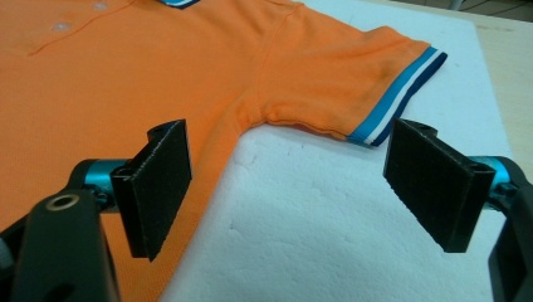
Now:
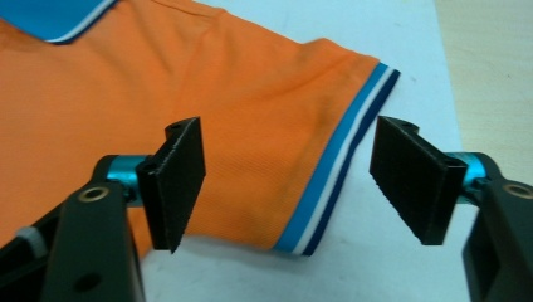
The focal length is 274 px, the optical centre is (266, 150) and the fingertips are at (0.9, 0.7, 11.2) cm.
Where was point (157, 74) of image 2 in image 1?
[252, 33]
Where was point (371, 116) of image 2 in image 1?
[423, 79]
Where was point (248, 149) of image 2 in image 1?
[325, 83]
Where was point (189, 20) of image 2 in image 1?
[274, 7]
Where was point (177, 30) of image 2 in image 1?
[267, 10]
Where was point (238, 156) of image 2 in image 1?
[317, 87]
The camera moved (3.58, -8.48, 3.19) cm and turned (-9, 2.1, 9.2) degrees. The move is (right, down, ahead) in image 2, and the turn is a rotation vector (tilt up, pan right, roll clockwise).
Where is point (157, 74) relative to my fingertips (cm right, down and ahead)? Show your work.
Match in image 1: (252, 33)
Lens distortion: small
Corrected for the turn = (252, 33) rotated by (9, -2.1, -9.2) degrees = (216, -17)
Parallax in y = -17 - 74 = -91 px
Pixels from centre = -17 - 150 = -167 px
Depth = (focal length * move down - pixels from centre * move ahead) / parallax = (274 * (-8.48) - (-167) * 3.19) / (-91) = (-2323.52 - (-532.73)) / (-91) = -1790.79 / (-91) = 19.7 cm
Right of the camera = (x - centre x) * depth / focal length = (157 - 266) * 19.7 / 274 = -7.8 cm
Down from the camera = (y - centre y) * depth / focal length = (74 - 150) * 19.7 / 274 = -5.5 cm
Offset = (right, down, depth) - fingertips = (-7.8, -5.5, 19.7) - (0.9, 0.7, 11.2) = (-8.7, -6.2, 8.5) cm
Between the fingers? no
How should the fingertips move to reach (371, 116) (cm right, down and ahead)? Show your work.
Match in image 1: (423, 79)
Lens distortion: small
Corrected for the turn = (423, 79) rotated by (9, -2.1, -9.2) degrees = (402, 8)
Parallax in y = 8 - 116 = -108 px
Pixels from centre = 8 - 150 = -142 px
Depth = (focal length * move down - pixels from centre * move ahead) / parallax = (274 * (-8.48) - (-142) * 3.19) / (-108) = (-2323.52 - (-452.98)) / (-108) = -1870.54 / (-108) = 17.3 cm
Right of the camera = (x - centre x) * depth / focal length = (371 - 266) * 17.3 / 274 = 6.6 cm
Down from the camera = (y - centre y) * depth / focal length = (116 - 150) * 17.3 / 274 = -2.1 cm
Offset = (right, down, depth) - fingertips = (6.6, -2.1, 17.3) - (0.9, 0.7, 11.2) = (5.7, -2.8, 6.1) cm
Between the fingers? no
